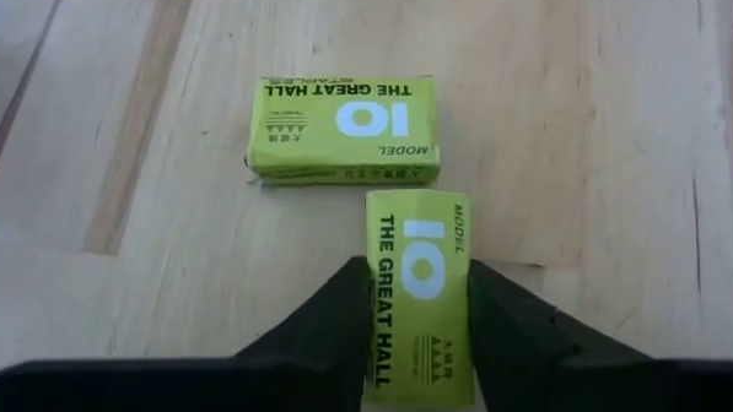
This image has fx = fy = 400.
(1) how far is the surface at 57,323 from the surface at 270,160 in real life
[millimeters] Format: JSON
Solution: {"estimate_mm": 70}
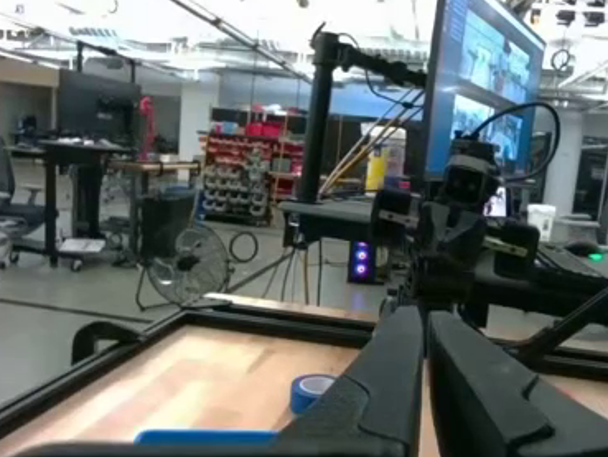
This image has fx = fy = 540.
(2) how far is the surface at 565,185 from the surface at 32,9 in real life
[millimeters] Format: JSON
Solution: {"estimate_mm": 5064}
